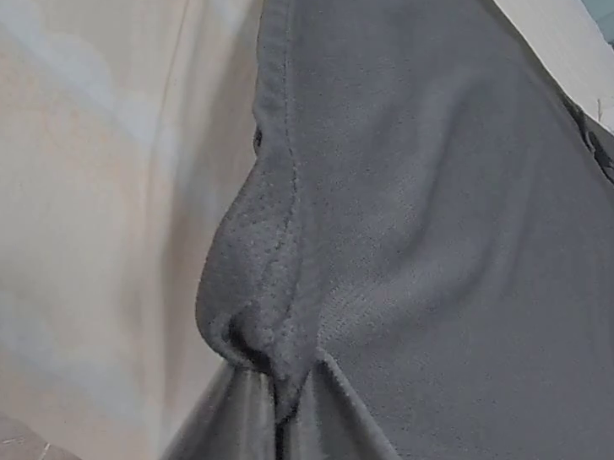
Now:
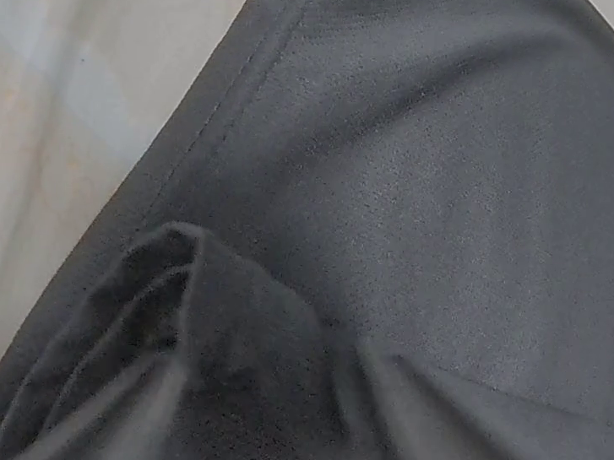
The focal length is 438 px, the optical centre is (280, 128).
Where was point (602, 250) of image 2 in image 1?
[487, 149]
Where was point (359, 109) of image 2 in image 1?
[339, 26]
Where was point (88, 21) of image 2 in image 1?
out of view
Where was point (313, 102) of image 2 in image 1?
[317, 18]
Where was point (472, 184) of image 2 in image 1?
[400, 80]
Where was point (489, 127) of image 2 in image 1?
[407, 55]
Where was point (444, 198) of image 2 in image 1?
[386, 81]
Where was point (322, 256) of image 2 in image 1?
[329, 88]
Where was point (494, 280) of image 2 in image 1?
[419, 134]
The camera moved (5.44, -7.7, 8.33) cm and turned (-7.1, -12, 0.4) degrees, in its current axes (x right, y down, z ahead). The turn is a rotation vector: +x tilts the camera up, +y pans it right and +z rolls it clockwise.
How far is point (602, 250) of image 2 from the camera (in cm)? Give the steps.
Same point in image 1: (487, 149)
Lens distortion: too large to triangulate
Estimated depth ≈ 17.1 cm
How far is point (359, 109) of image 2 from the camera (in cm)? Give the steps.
Same point in image 1: (339, 26)
Lens distortion: small
With the camera's turn undone = (339, 26) rotated by (7.1, 12, -0.4) degrees = (440, -41)
Disparity in y = -41 - 109 = -150 px
Pixels from centre = -41 - 128 = -169 px
Depth = (focal length * move down - pixels from centre * move ahead) / disparity = (438 * (-7.7) - (-169) * 8.33) / (-150) = (-3372.6 - (-1407.77)) / (-150) = -1964.83 / (-150) = 13.1 cm
